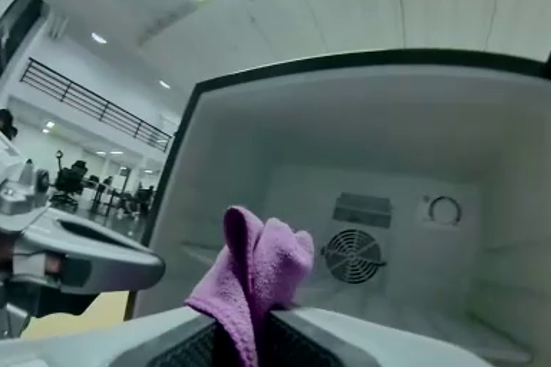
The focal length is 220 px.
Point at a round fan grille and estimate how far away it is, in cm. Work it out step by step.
Location: (352, 251)
Edges: (333, 235), (372, 278)
Span in pixels = √((372 - 333)² + (278 - 235)²) = 58 px
Real span ≈ 8.6 cm
Distance from the camera = focal length · real span / span in pixels = 220 · 8.6 / 58 = 32.6 cm
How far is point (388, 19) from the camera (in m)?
1.275
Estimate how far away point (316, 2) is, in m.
1.356
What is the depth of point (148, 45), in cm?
219.8
